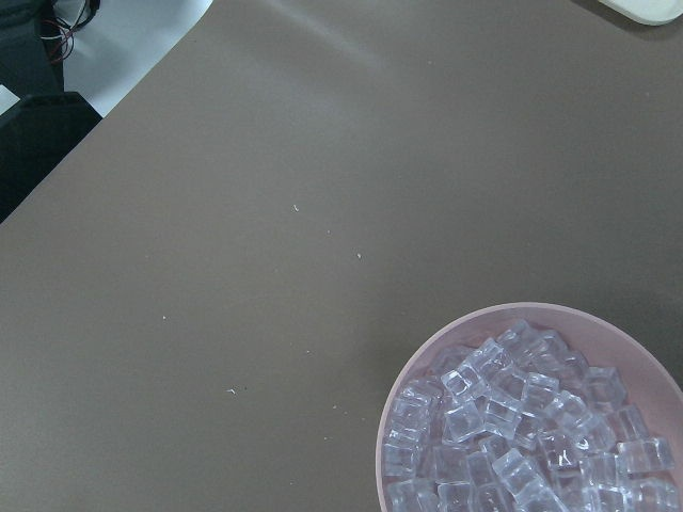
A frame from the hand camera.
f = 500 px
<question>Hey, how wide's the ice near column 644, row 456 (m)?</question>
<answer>0.020 m or so.</answer>
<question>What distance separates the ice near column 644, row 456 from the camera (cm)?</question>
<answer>That's 32.9 cm.</answer>
